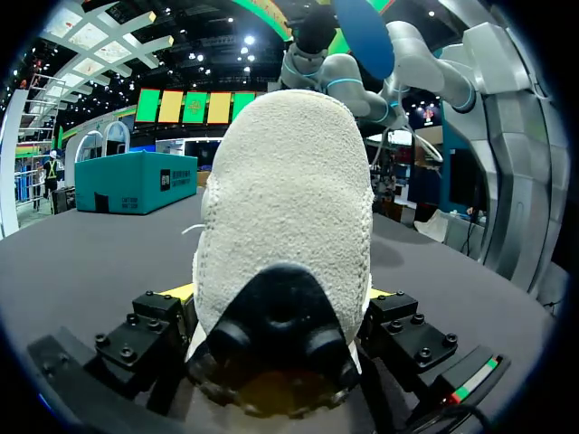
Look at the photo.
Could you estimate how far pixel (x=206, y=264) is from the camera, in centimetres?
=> 5.9 centimetres
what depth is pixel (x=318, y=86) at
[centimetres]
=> 41.2 centimetres
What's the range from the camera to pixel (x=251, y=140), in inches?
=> 2.5 inches
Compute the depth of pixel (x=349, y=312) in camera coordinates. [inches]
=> 2.1 inches
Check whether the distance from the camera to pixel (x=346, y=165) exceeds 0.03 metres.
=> yes
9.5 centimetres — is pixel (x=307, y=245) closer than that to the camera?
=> yes
